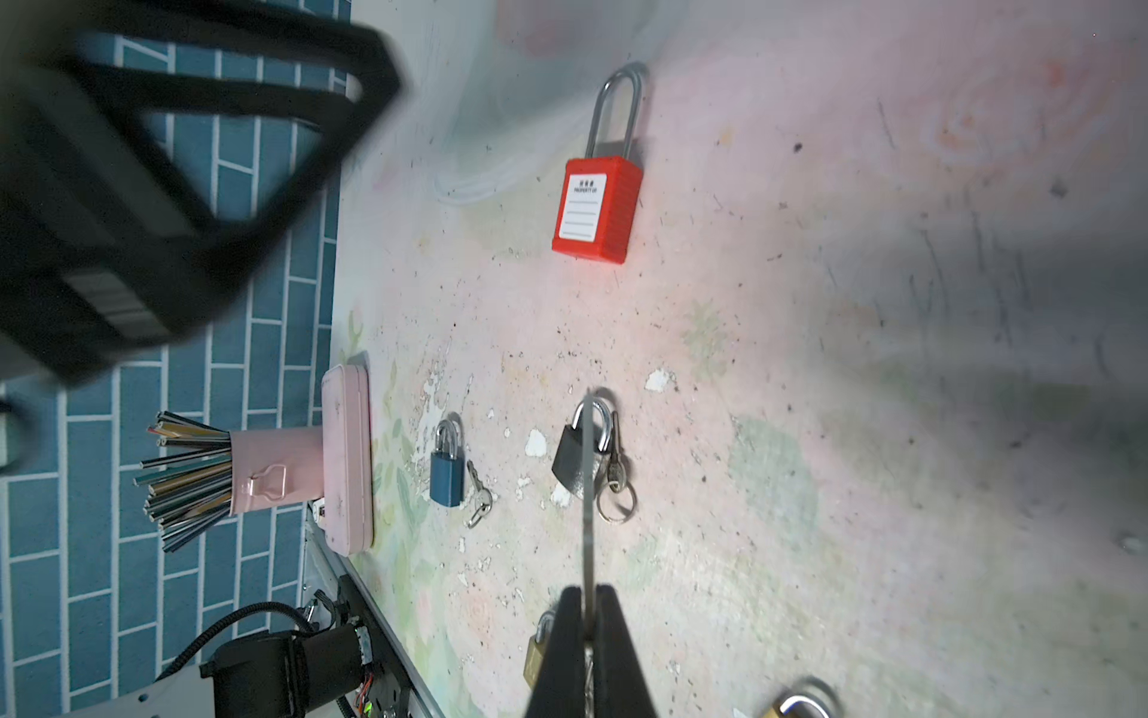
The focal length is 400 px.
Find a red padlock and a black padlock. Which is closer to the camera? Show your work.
Red padlock: pixel (603, 180), depth ≈ 19.8 cm
Black padlock: pixel (568, 457), depth ≈ 22.4 cm
Comparison: 19.8 < 22.4
Closer to the camera: red padlock
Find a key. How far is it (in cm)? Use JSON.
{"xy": [484, 499], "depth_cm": 30.1}
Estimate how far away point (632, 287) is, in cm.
21.0
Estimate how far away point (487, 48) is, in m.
0.310
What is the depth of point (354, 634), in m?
0.439
